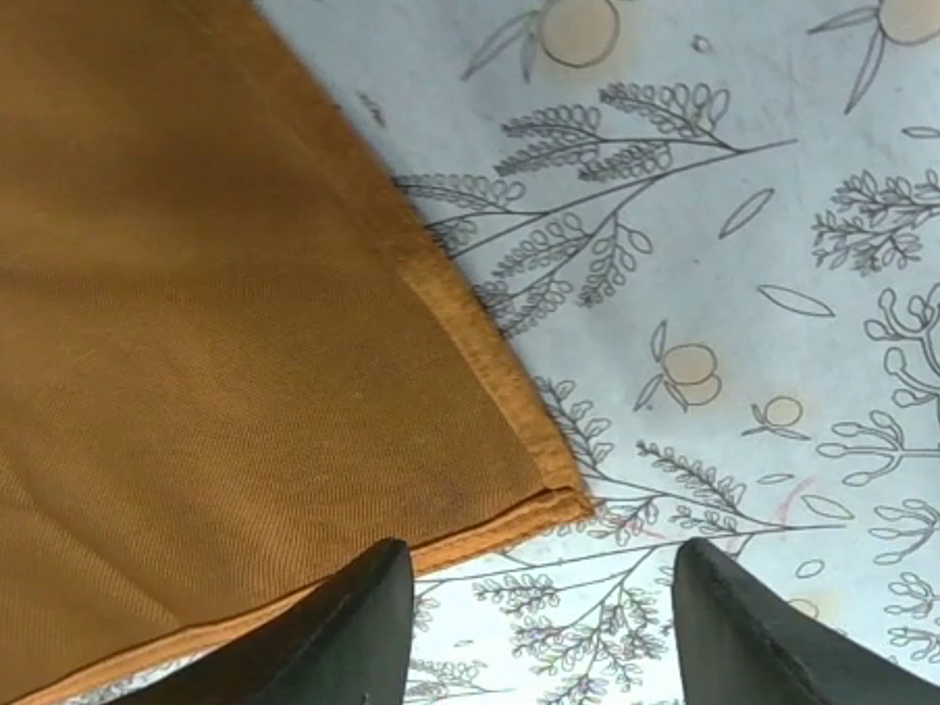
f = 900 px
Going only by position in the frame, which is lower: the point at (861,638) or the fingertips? The point at (861,638) is lower in the frame.
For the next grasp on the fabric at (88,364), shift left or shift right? The fabric at (88,364)? left.
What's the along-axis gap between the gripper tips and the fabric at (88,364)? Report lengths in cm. 4.2 cm forward.
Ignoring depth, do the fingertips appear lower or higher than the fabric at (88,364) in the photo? The fingertips are lower in the photo.
